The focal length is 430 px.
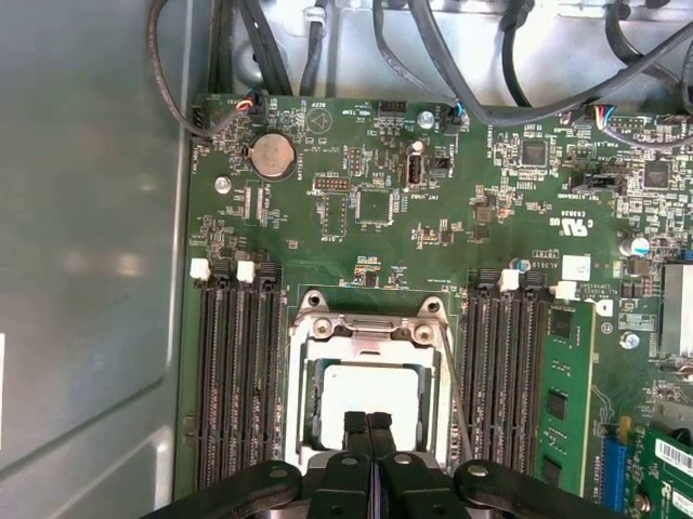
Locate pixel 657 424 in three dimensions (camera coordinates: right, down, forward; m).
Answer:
(0.129, 0.066, 0.175)

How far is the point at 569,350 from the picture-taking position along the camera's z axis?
17.7cm

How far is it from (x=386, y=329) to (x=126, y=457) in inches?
4.62

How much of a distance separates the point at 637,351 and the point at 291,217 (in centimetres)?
17.4

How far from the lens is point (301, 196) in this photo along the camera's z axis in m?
0.203

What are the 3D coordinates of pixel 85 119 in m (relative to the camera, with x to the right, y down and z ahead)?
(-0.079, -0.044, 0.129)

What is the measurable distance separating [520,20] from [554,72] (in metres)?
0.032

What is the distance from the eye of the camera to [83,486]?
13.8 cm

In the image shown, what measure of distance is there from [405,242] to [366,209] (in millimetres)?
24

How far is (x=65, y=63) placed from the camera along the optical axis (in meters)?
0.119

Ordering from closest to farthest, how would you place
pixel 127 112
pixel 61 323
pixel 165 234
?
pixel 61 323
pixel 127 112
pixel 165 234

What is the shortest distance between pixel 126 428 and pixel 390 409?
4.26 inches

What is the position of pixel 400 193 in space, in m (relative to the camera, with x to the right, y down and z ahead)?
(0.026, -0.034, 0.203)

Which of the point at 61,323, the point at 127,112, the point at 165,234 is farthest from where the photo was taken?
the point at 165,234

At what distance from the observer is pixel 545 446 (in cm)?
18.8

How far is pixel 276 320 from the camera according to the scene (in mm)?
200

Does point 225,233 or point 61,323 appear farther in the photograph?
point 225,233

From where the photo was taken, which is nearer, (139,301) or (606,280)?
(139,301)

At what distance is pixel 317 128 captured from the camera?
204 millimetres

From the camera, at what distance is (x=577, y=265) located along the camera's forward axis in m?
0.200

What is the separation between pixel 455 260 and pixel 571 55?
0.122m

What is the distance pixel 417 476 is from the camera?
0.342ft
